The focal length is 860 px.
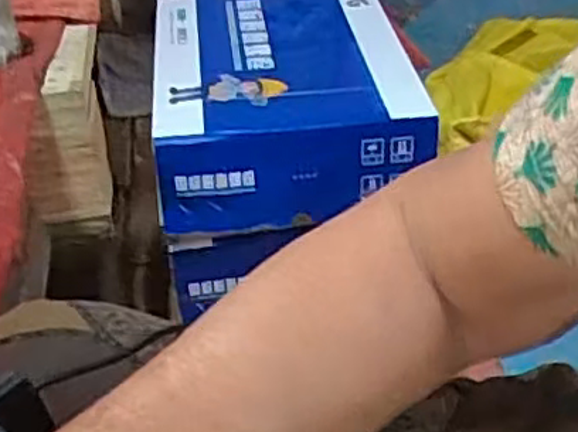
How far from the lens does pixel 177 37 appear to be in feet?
3.402

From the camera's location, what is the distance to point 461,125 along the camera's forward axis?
124.4 centimetres

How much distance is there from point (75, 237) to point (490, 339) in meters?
0.548

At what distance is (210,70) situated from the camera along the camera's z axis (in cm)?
96.4

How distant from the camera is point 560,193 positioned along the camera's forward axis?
0.992 ft

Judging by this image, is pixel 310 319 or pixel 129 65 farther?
pixel 129 65

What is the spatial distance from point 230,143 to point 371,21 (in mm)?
332

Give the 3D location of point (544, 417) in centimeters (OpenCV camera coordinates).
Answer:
(13.4, 10.5, 45.0)

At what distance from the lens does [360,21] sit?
1.105m

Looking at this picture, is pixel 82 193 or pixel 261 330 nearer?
pixel 261 330

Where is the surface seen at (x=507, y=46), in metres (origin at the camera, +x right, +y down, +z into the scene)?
(0.439, -0.341, 1.730)

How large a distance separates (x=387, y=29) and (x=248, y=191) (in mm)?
303

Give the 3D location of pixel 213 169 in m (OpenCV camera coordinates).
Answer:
(-0.077, -0.047, 0.868)

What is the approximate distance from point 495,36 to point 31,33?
1.131 metres

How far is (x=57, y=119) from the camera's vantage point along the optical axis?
776mm

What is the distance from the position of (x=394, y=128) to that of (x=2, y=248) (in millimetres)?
422

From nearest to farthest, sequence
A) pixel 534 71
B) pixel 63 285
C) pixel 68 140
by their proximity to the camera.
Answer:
1. pixel 68 140
2. pixel 63 285
3. pixel 534 71

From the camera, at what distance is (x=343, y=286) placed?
0.360 metres

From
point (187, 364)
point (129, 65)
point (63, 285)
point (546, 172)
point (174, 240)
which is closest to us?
point (546, 172)

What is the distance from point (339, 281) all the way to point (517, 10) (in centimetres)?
175.6

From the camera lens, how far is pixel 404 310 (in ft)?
1.194

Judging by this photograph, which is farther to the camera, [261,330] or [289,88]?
[289,88]

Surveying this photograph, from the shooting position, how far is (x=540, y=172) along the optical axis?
31.0 cm
